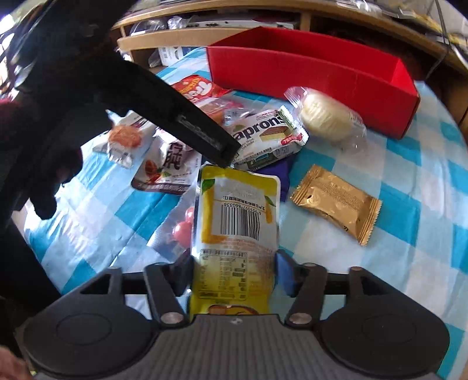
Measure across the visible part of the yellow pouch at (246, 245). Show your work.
Real size: about 5.5 cm
Opposite edges: (192, 241), (277, 248)
Size in the image = sqrt((277 - 192)^2 + (248 - 241)^2) = 85 px
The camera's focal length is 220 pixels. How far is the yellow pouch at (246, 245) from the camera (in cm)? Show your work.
Distance = focal length * real size / size in the image = 220 * 5.5 / 85 = 14.2 cm
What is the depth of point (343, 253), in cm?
16.1
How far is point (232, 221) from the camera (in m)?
0.137
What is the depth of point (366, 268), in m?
0.151
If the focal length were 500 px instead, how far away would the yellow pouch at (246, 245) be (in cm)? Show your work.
Distance = focal length * real size / size in the image = 500 * 5.5 / 85 = 32.4 cm
